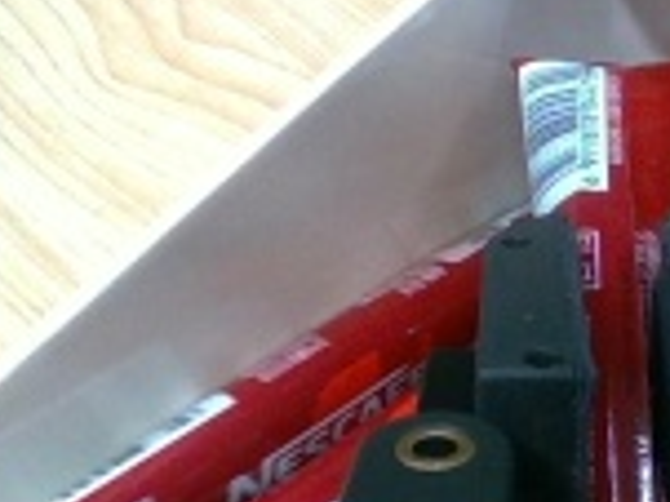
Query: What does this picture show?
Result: It shows a close view of dark gripper parts over red Nescafe packets in a pale container.
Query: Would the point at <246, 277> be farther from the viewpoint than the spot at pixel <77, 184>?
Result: no
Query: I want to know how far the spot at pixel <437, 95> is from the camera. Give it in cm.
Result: 14.1
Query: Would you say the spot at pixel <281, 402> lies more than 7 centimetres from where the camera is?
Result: yes
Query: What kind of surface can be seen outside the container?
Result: It is a light surface with a wood grain pattern.
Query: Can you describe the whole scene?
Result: Slim red packets, one with the word Nescafe on it, lie inside a pale, straight-sided container. Dark gripper parts reach in from the lower right, in front of the packets. Beyond the container's edge, at the upper left, is a light surface with a wood grain pattern.
